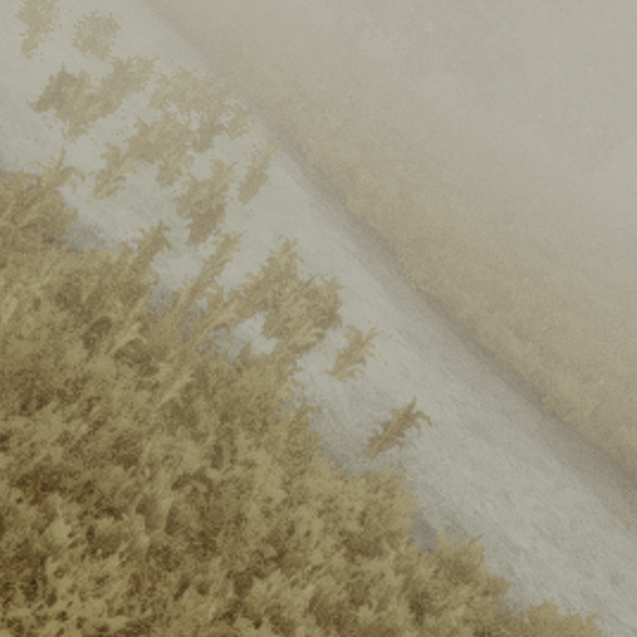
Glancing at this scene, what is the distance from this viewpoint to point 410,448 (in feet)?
29.0

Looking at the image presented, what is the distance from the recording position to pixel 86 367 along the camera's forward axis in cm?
513

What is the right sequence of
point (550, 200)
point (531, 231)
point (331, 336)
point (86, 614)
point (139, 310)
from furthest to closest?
1. point (550, 200)
2. point (531, 231)
3. point (331, 336)
4. point (139, 310)
5. point (86, 614)

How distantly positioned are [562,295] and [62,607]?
14.8 m

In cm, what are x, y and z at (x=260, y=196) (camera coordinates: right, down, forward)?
(-101, -206, 1228)

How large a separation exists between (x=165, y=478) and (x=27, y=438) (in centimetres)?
94

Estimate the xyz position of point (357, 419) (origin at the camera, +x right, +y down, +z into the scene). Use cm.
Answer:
(35, 102, 858)

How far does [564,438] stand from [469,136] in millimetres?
22446

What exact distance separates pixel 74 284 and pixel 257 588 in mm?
2838

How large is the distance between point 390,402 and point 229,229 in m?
3.21

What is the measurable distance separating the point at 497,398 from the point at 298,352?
449 cm

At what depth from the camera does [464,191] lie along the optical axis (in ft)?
66.4

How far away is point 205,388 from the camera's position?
6.86 m

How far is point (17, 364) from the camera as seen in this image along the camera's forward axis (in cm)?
478

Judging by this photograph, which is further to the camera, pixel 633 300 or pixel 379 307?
pixel 633 300

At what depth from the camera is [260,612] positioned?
16.6ft

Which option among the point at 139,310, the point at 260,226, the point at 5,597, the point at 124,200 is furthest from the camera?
the point at 260,226

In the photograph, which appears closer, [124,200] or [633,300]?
[124,200]

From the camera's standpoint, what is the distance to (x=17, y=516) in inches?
170

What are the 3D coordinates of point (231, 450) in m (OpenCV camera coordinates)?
(-0.74, 1.01, 6.27)

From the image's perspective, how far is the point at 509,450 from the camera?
414 inches

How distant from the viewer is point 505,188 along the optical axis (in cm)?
2582

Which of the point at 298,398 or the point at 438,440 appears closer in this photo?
the point at 298,398
